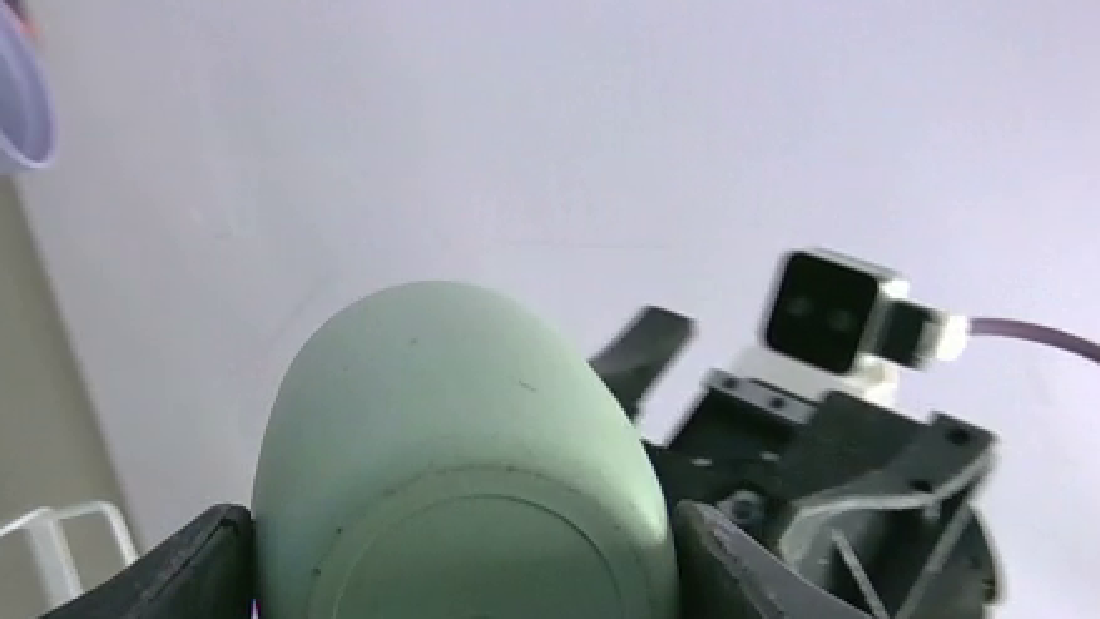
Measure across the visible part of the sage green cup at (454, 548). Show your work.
True size: about 5.2 cm
Edges: (259, 558), (666, 538)
Size in the image = sqrt((666 - 259)^2 + (558 - 538)^2) = 407 px
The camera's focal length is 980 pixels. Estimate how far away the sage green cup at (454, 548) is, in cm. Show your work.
Distance from the camera = focal length * true size / size in the image = 980 * 5.2 / 407 = 12.5 cm
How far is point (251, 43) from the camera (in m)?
0.742
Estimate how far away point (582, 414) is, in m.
0.131
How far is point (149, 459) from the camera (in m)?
0.806
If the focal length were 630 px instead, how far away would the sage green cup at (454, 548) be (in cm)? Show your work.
Distance from the camera = focal length * true size / size in the image = 630 * 5.2 / 407 = 8.0 cm
